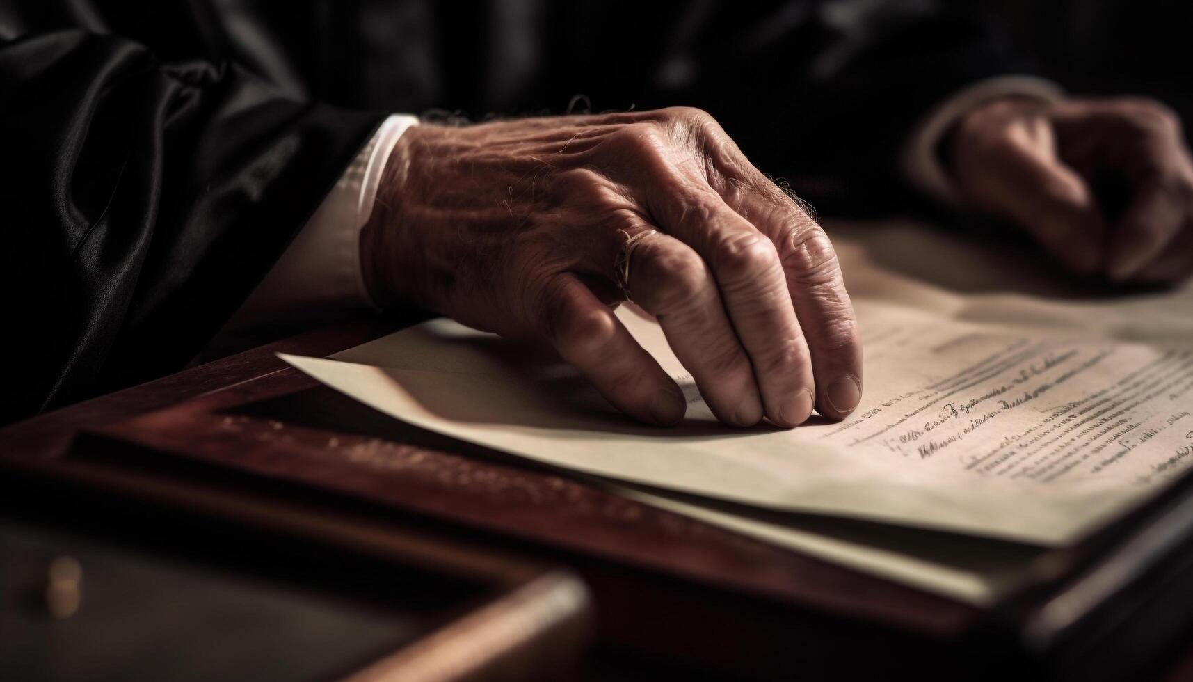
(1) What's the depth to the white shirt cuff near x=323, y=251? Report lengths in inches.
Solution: I'd say 19.0 inches.
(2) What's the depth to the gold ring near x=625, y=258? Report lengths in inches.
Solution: I'd say 15.2 inches.
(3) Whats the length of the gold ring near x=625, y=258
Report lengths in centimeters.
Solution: Around 1.8 centimeters long.
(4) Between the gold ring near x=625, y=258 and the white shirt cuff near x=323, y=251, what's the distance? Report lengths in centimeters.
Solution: That's roughly 13.9 centimeters.
